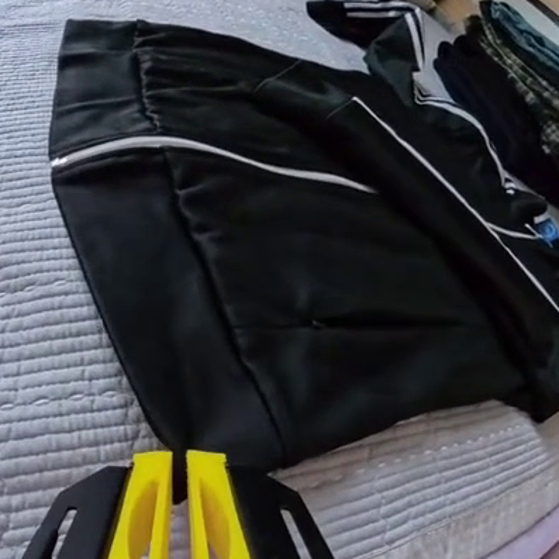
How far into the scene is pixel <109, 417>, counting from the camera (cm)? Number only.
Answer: 19.2
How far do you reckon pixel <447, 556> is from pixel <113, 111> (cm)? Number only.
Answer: 47.0
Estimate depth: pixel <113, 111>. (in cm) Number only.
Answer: 32.9
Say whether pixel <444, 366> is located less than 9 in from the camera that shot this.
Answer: Nope.
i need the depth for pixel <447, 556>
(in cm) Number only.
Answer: 26.5
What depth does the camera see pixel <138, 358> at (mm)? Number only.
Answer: 209
